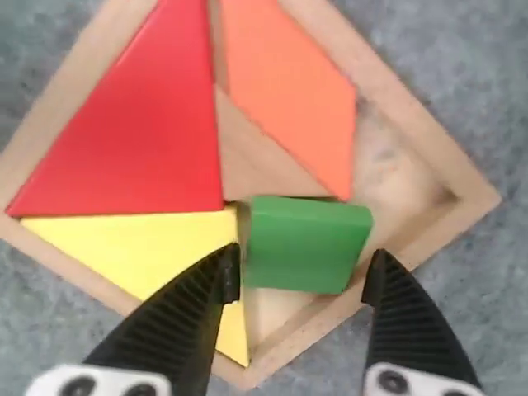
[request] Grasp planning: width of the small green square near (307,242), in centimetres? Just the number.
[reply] 3.7
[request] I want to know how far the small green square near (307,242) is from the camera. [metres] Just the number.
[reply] 0.122
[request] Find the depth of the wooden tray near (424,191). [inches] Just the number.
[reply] 5.0
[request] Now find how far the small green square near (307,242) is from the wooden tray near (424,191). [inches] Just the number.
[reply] 1.7
